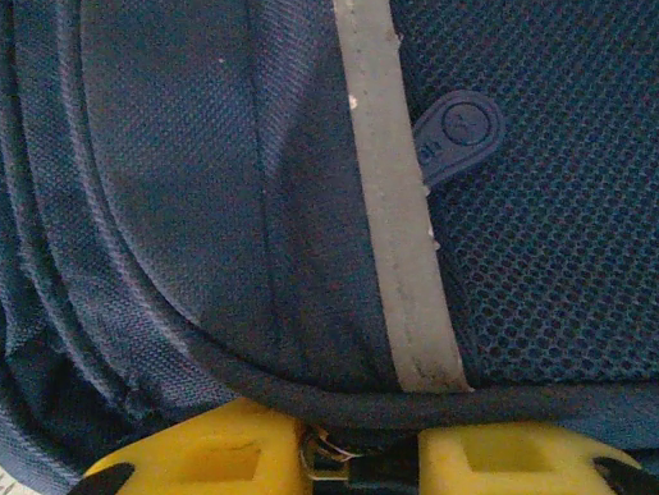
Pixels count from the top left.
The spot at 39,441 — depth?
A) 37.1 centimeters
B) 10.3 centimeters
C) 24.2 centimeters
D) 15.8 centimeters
B
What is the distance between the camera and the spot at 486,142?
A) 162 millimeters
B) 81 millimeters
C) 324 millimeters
B
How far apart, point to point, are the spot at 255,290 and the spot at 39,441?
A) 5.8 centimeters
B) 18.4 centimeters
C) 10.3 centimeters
A
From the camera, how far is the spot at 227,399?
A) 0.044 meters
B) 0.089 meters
B
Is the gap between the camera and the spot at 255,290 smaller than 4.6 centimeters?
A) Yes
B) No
B
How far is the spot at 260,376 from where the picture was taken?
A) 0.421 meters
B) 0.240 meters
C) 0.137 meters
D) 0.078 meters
D
